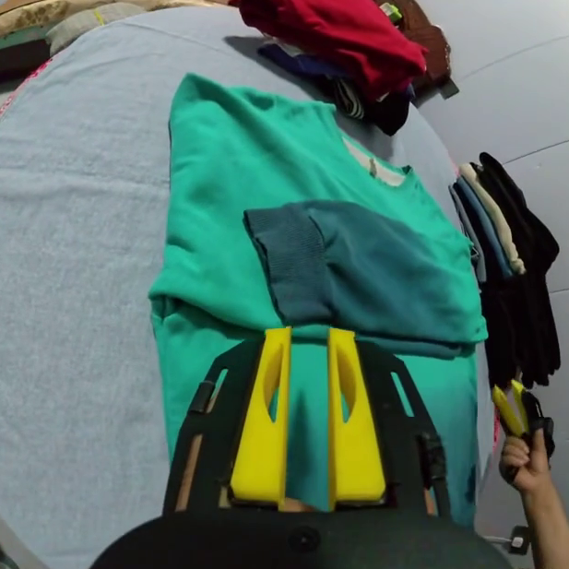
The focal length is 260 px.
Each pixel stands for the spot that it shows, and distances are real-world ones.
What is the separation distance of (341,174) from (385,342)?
0.253 metres

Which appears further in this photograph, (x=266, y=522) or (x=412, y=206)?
(x=412, y=206)

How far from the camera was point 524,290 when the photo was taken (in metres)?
0.527

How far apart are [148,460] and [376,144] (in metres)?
0.643

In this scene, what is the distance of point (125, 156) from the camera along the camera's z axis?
224 millimetres

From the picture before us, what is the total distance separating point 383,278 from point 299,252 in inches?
5.53

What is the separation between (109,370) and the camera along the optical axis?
6.69 inches

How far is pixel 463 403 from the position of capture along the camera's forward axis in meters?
0.443

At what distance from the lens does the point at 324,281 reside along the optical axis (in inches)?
10.55

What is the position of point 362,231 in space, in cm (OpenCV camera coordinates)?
(10.2, -7.2, 33.5)

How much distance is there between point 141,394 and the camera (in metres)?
0.177

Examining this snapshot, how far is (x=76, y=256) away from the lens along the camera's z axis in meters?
0.179

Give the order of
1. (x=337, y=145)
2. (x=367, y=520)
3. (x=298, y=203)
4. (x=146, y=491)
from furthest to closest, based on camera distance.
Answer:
(x=337, y=145), (x=298, y=203), (x=146, y=491), (x=367, y=520)

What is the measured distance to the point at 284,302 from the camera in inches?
9.66

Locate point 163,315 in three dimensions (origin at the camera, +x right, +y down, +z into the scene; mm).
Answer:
(-95, 22, 193)

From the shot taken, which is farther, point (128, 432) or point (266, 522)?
point (128, 432)

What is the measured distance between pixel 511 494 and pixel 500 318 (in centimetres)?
99.2

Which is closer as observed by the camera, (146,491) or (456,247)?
(146,491)

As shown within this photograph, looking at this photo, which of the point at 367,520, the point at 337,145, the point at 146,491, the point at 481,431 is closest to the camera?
the point at 367,520

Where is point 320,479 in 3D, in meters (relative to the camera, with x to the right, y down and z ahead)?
(0.037, 0.208, 0.226)

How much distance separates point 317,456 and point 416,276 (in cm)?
31.2

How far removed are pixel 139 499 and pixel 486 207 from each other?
0.970 m

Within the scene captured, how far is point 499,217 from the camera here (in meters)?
0.602
